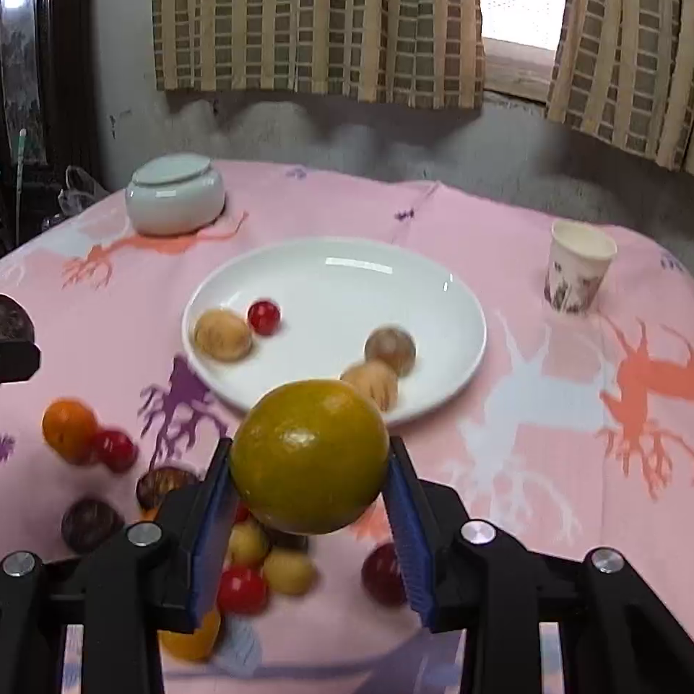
**Question:** If the arm reached for the image centre instead of the orange tomato at (68, 421), which way would it need to shift to reach the orange tomato at (68, 421), left or right?
**Answer:** left

**Question:** If someone pokes the left side of the small red fruit at (245, 591) from the camera's perspective, does it slide closer or farther with respect to the orange tomato at (68, 421)?
**Answer:** farther

**Question:** A robot ignoring depth compares the image sizes of the paper cup at (581, 255) and the yellow-green orange at (309, 453). Would it overestimate or underestimate the true size of the paper cup at (581, 255) relative to the yellow-green orange at (309, 453)?
**Answer:** underestimate

